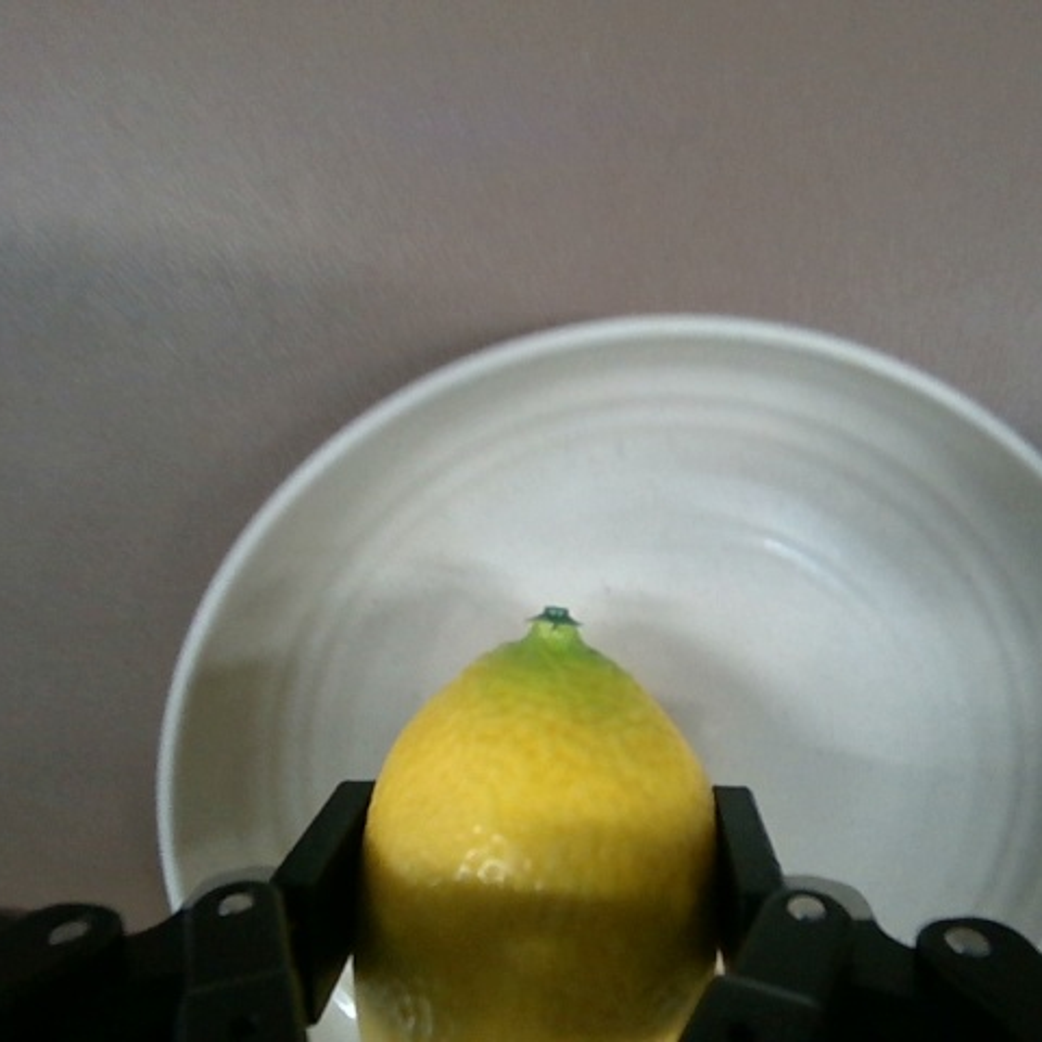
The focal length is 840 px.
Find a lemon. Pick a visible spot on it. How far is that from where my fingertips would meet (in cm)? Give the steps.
Where the fingertips would meet: pixel (544, 848), depth: about 16.4 cm
Lemon: pixel (539, 834), depth: about 12.0 cm
Ahead = object depth - fingertip depth = 12.0 - 16.4 = -4.4 cm
Right of the fingertips: about 0.2 cm
Down from the fingertips: about -1.9 cm
Total distance = sqrt(ahead^2 + right^2 + down^2) = sqrt((-4.4)^2 + 0.2^2 + (-1.9)^2) = 4.8 cm
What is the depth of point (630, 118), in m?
0.161
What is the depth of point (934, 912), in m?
0.184
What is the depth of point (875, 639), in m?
0.174
